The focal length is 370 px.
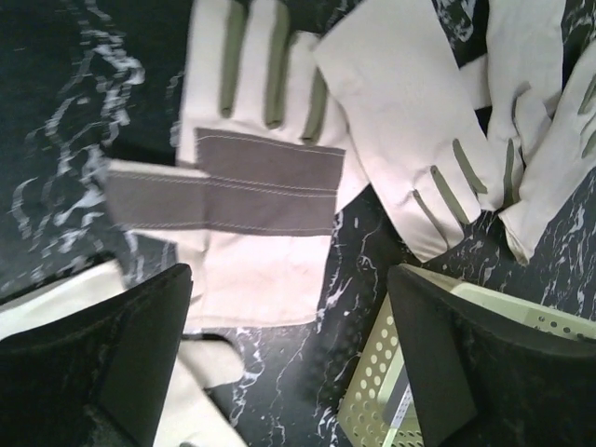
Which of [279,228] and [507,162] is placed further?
[507,162]

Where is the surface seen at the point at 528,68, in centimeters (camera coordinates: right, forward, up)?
(25.8, 39.1, 17.2)

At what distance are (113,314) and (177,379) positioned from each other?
0.22 m

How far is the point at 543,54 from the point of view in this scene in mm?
395

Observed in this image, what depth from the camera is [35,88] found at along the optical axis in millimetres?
225

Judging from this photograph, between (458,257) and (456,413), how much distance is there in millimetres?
375

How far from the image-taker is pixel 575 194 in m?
0.50

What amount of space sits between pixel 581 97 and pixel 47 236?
56.1 cm

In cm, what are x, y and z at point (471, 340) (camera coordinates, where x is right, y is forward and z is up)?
(4.0, 8.1, -2.5)

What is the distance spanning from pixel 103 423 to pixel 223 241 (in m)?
0.20

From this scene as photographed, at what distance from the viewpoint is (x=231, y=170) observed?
0.28m

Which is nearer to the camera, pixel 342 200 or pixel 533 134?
pixel 342 200

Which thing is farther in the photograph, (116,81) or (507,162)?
(507,162)

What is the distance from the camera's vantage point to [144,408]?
4.11 inches

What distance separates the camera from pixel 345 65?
0.29 m

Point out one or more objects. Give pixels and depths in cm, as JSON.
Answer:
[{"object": "gloves", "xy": [261, 186], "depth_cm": 28.6}]

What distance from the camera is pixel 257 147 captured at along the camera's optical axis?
280 millimetres

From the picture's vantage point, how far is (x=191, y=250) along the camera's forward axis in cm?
28.2
